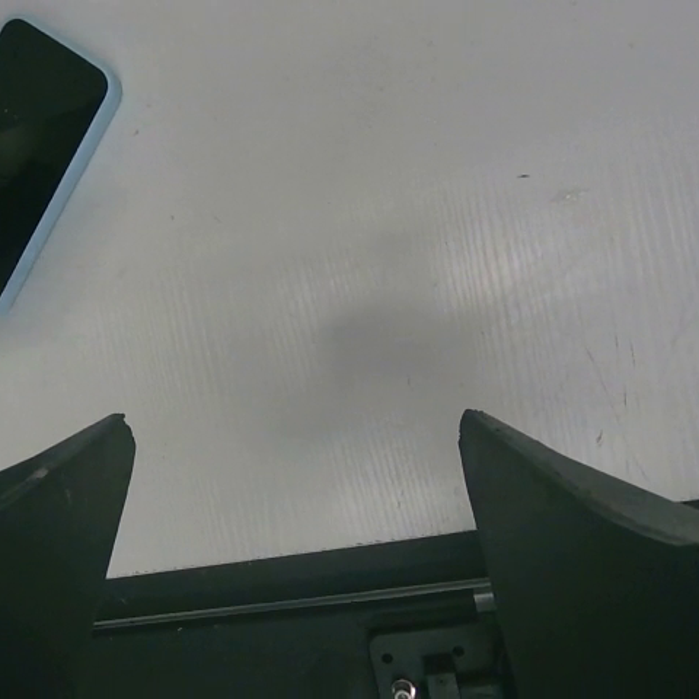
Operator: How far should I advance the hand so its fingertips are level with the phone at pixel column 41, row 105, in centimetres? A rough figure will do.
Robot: Around 23 cm to go.
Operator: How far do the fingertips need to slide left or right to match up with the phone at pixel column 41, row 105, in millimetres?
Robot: It comes to 146 mm to the left.
